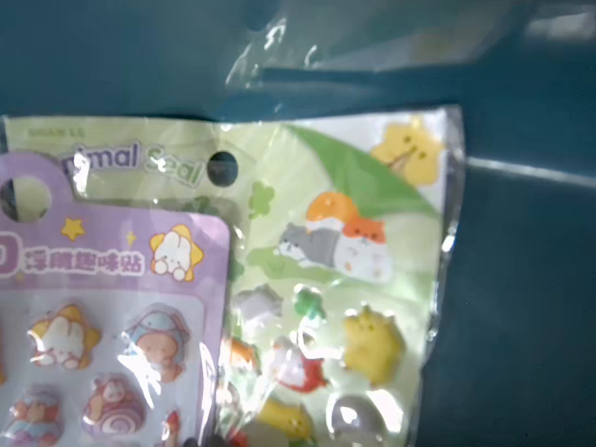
The camera sees the spot at pixel 446,38 at a depth of 0.073 metres.
Measured from the camera, the spot at pixel 120,443 is 0.085 metres away.
Of the pair the spot at pixel 530,84 and the spot at pixel 205,287, the one farther out is the spot at pixel 205,287.
The depth of the spot at pixel 370,15 is 0.076 metres.
Seen from the camera, the spot at pixel 139,89 lies at a depth of 0.090 metres.
The spot at pixel 260,66 lies at roughly 0.087 metres from the camera.
